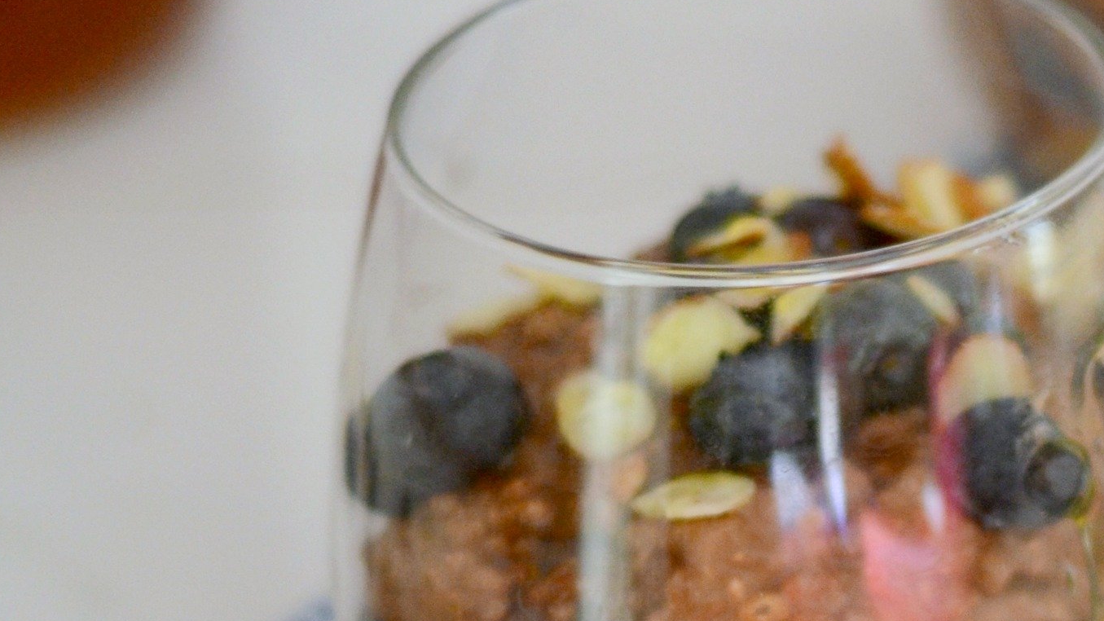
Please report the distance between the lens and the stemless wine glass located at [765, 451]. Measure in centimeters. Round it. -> It's 33 centimeters away.
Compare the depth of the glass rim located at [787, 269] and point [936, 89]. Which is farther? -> Point [936, 89] is the farther one.
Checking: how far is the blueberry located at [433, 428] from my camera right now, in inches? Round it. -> Close to 13 inches.
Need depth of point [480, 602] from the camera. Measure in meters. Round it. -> Point [480, 602] sits about 0.34 meters away.
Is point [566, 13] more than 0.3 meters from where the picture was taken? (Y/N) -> Y
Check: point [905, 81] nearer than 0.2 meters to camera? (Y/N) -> N
